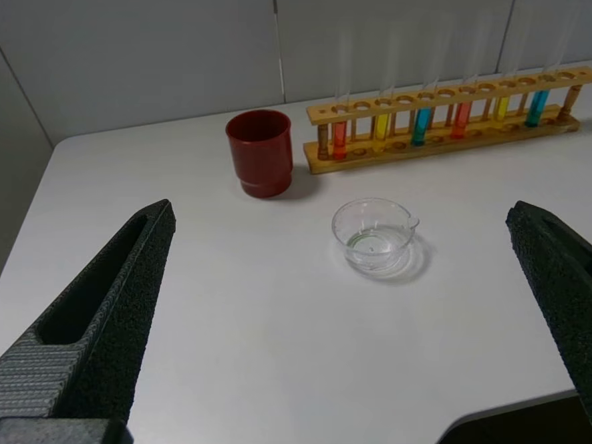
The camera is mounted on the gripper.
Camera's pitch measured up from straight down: 47°
